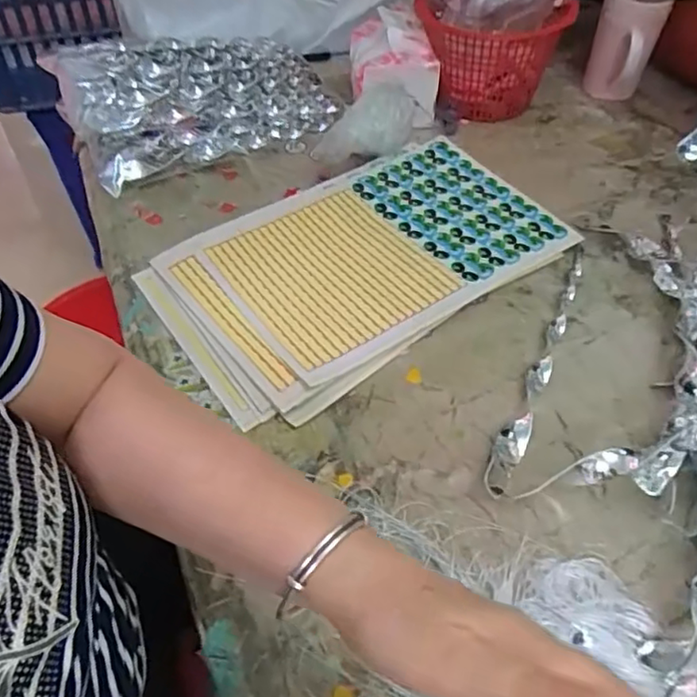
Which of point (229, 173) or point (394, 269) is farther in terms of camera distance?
point (229, 173)

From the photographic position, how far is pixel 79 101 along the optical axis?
674 millimetres

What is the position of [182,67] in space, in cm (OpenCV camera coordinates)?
(-19.5, -33.0, 73.4)

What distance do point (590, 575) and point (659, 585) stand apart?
0.155ft

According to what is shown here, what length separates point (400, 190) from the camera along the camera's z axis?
2.221ft

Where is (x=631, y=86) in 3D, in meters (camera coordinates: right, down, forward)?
(0.363, -0.337, 0.802)

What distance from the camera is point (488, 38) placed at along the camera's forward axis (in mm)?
683

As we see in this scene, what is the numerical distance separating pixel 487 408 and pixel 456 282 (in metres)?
0.131

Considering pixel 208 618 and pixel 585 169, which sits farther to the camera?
pixel 585 169

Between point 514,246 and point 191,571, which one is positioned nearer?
point 191,571

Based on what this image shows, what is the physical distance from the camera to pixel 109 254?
25.14 inches

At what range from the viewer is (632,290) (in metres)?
0.589

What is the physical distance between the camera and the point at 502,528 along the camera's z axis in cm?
43.9

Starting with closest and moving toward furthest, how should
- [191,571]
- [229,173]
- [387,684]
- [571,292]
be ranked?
1. [387,684]
2. [191,571]
3. [571,292]
4. [229,173]

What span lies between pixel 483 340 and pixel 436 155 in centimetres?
26.7

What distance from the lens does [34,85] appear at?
1170 millimetres

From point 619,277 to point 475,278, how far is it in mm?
146

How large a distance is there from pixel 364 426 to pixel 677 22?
2.155 feet

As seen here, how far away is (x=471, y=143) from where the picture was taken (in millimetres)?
764

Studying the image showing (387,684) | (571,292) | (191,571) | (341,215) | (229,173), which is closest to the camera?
(387,684)

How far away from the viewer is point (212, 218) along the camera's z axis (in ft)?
2.166

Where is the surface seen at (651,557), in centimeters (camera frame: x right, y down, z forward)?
(20.8, 14.4, 42.9)

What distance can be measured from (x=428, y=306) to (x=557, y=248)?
0.159 meters
